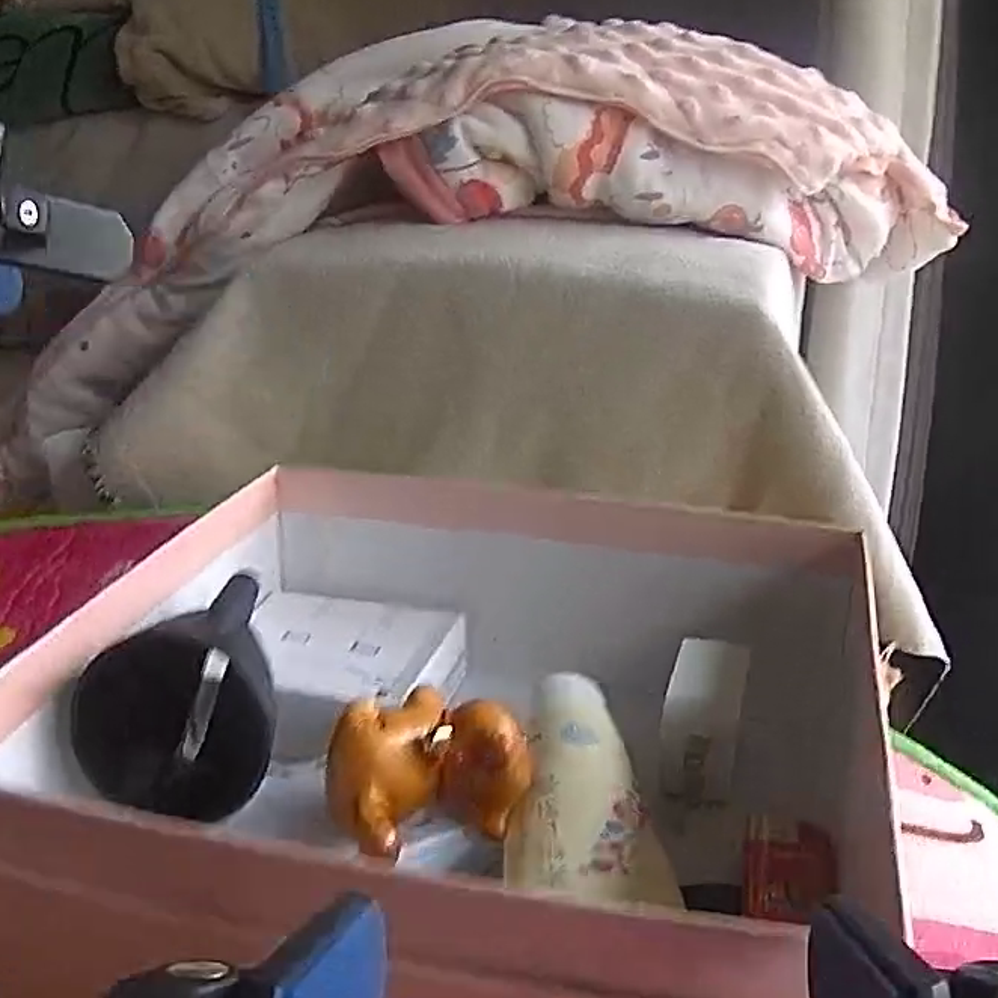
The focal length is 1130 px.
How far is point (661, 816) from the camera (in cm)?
30.7
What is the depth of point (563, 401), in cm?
47.1
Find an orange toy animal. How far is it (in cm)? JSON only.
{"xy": [425, 772], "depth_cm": 25.8}
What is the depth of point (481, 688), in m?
0.371
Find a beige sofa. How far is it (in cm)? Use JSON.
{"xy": [501, 371], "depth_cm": 47.1}
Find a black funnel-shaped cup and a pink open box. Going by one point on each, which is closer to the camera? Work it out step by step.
Black funnel-shaped cup: pixel (177, 727), depth ~ 24.2 cm
Pink open box: pixel (578, 992), depth ~ 18.0 cm
Compare the depths: 18.0 < 24.2
Closer to the camera: pink open box
